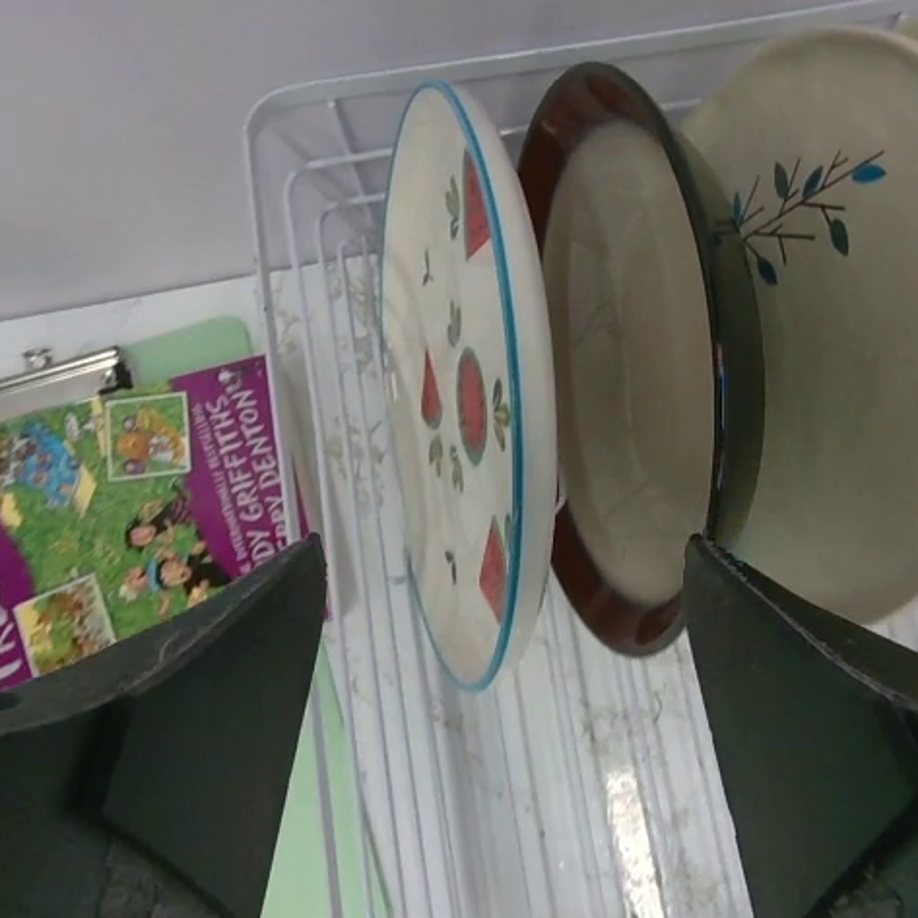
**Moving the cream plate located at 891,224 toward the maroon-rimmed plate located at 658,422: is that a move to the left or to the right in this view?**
left

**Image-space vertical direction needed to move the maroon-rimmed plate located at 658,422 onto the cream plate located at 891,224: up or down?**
up

